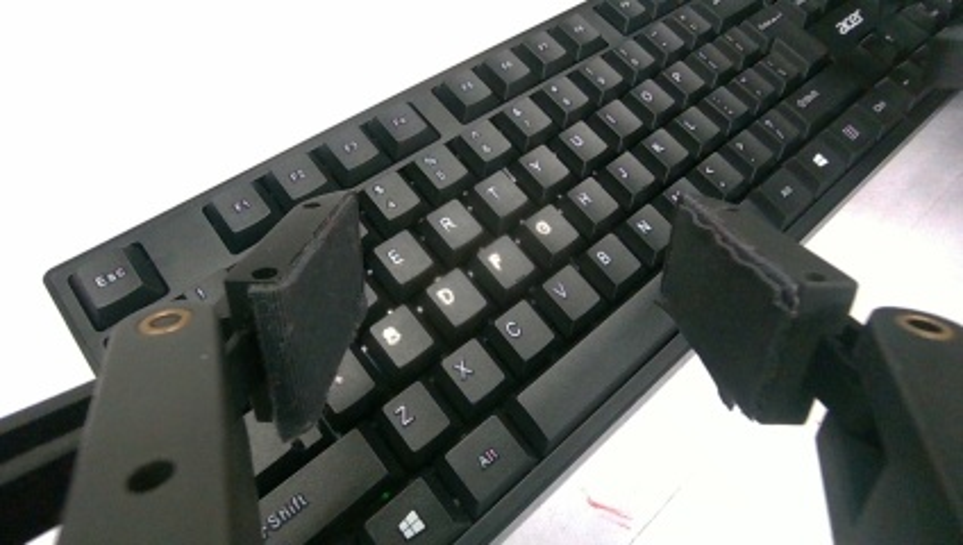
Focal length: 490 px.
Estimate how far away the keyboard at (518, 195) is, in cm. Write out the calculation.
True size ≈ 12.8 cm
Endpoints: (455, 68), (624, 407)
Size in pixels = √((624 - 455)² + (407 - 68)²) = 379 px
Depth = focal length · true size / size in pixels = 490 · 12.8 / 379 = 16.5 cm
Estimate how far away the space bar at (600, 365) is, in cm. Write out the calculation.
True size ≈ 1.5 cm
Endpoints: (581, 343), (616, 384)
Size in pixels = √((616 - 581)² + (384 - 343)²) = 54 px
Depth = focal length · true size / size in pixels = 490 · 1.5 / 54 = 13.6 cm
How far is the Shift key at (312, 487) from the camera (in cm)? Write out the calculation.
True size ≈ 1.4 cm
Endpoints: (300, 470), (335, 518)
Size in pixels = √((335 - 300)² + (518 - 470)²) = 59 px
Depth = focal length · true size / size in pixels = 490 · 1.4 / 59 = 11.6 cm
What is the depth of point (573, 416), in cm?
13.2
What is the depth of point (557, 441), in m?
0.130
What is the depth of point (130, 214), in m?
0.159
